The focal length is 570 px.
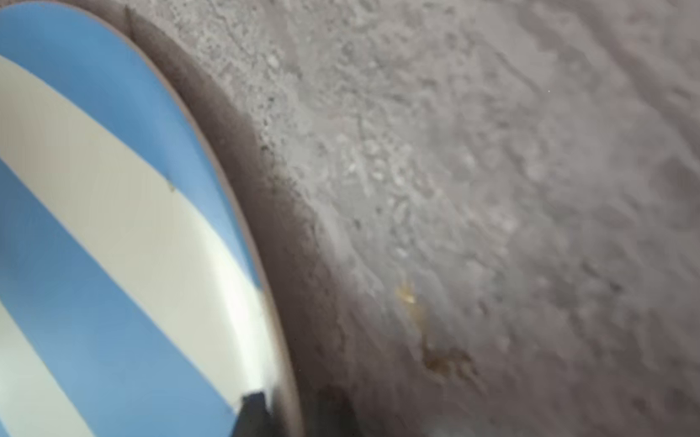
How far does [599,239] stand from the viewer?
73 millimetres

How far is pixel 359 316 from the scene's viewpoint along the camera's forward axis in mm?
100

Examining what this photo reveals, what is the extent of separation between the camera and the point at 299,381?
114 millimetres

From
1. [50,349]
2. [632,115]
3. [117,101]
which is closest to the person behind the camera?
[632,115]

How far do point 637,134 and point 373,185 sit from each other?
0.037 meters

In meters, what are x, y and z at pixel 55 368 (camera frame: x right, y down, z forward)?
(-0.078, 0.036, 0.152)

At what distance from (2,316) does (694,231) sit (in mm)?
175

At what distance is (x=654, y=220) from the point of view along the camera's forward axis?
69mm

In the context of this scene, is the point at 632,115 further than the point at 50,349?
No

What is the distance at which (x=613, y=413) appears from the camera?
79 mm

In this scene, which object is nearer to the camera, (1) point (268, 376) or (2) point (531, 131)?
(2) point (531, 131)

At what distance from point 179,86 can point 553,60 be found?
75 mm

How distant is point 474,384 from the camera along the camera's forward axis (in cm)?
9.0

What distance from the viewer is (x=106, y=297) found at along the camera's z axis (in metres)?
0.131

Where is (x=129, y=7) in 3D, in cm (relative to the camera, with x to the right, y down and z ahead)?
(-4.9, -4.4, 11.7)

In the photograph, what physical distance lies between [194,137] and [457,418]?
61 mm

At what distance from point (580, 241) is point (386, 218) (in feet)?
0.091

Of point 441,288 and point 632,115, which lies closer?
point 632,115

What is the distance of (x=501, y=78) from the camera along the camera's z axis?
7.4 centimetres

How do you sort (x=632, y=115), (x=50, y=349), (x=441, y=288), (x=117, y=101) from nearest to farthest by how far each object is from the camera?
1. (x=632, y=115)
2. (x=441, y=288)
3. (x=117, y=101)
4. (x=50, y=349)

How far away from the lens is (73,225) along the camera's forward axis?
134 mm

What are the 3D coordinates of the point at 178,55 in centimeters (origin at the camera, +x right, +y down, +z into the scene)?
(-3.6, -3.1, 11.1)
